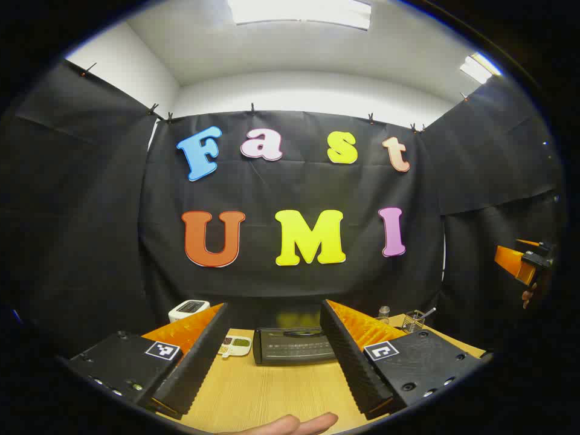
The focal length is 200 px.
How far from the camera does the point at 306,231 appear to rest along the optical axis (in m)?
0.879

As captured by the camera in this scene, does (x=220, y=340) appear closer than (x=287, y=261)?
Yes

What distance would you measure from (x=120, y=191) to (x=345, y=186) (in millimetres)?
1096

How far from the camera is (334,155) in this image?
99.6 centimetres

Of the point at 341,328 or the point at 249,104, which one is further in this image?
the point at 249,104

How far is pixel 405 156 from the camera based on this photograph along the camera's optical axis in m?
1.021

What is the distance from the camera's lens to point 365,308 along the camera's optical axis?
0.817 meters

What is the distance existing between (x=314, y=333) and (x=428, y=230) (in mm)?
925

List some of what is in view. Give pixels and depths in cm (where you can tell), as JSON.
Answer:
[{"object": "white toaster", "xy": [188, 309], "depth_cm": 58.0}, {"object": "wooden table", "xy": [269, 393]}, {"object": "black electric oven", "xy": [293, 345]}]

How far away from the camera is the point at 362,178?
0.965 m

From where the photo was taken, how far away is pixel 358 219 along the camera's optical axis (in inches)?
35.88

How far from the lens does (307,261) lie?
33.64 inches

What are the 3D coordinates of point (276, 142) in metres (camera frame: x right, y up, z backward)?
(-0.069, 0.464, -0.975)

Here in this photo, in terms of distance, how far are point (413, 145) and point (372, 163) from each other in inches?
17.09

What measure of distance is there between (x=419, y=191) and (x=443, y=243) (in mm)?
396

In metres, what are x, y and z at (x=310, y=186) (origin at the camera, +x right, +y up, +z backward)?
(0.101, 0.174, -0.937)

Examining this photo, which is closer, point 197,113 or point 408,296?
point 408,296

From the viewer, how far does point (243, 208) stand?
88.7cm
